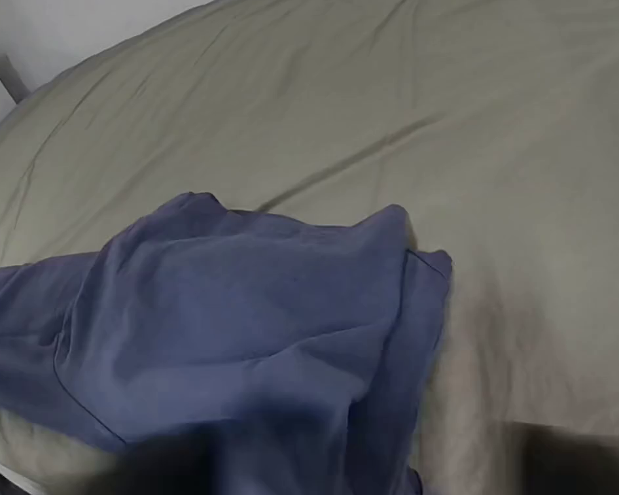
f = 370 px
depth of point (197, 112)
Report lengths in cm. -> 39.9 cm
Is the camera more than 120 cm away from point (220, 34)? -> No
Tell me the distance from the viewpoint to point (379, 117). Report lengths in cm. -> 29.0 cm
